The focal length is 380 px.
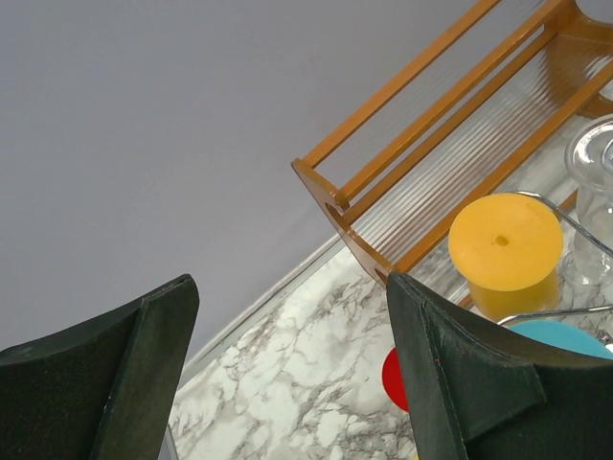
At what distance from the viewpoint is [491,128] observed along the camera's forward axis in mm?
720

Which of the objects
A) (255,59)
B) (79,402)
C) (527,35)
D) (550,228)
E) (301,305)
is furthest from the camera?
(301,305)

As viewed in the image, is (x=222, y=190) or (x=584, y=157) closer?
(x=584, y=157)

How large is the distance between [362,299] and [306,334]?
0.122 meters

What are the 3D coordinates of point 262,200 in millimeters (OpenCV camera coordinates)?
(-81, -59, 649)

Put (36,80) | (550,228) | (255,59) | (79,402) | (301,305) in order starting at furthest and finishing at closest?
(301,305) > (255,59) > (36,80) > (550,228) > (79,402)

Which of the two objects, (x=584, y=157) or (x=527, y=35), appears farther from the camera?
(x=527, y=35)

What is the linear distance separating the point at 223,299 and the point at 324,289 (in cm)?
19.7

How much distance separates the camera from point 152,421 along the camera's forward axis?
0.347ft

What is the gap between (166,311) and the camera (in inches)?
4.53

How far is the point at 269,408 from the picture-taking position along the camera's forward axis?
641mm

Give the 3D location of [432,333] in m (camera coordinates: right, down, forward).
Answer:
(0.032, 0.026, 0.099)

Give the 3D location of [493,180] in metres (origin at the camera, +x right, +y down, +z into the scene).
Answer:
(0.254, -0.075, 0.516)

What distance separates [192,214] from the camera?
1.948 feet

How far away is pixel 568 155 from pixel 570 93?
47.6cm

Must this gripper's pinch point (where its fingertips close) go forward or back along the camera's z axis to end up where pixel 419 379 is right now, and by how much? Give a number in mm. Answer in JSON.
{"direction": "back", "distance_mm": 38}

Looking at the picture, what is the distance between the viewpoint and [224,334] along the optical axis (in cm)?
77.1

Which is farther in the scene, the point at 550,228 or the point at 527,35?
the point at 527,35

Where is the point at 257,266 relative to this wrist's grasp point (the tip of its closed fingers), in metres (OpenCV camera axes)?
(-0.095, 0.043, 0.581)

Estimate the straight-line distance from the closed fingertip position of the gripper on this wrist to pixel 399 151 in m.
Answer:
0.317

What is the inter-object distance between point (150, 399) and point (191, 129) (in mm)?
472

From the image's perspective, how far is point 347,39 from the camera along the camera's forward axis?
1.839 ft

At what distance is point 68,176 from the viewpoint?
471 mm

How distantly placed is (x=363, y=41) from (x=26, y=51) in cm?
43.6

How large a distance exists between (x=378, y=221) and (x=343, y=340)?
0.243 meters

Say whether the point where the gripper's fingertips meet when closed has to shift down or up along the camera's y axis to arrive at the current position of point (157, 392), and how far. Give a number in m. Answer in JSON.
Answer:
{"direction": "down", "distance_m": 0.027}

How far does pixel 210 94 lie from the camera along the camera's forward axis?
50.4 centimetres
